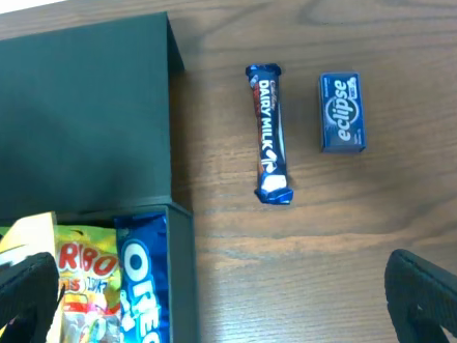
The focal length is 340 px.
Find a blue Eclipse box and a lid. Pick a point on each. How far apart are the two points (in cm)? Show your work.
Blue Eclipse box: pixel (340, 95), depth ≈ 32.5 cm
Lid: pixel (61, 151), depth ≈ 28.6 cm
Offset in the image plane ≈ 25.8 cm
Depth offset = 32.5 - 28.6 = 3.9 cm
Straight-line distance = √(offset in the image plane² + depth offset²) = √(25.8² + 3.9²) = 26.1 cm
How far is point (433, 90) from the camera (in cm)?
33.7
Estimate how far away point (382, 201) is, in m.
0.314
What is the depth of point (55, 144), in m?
0.289
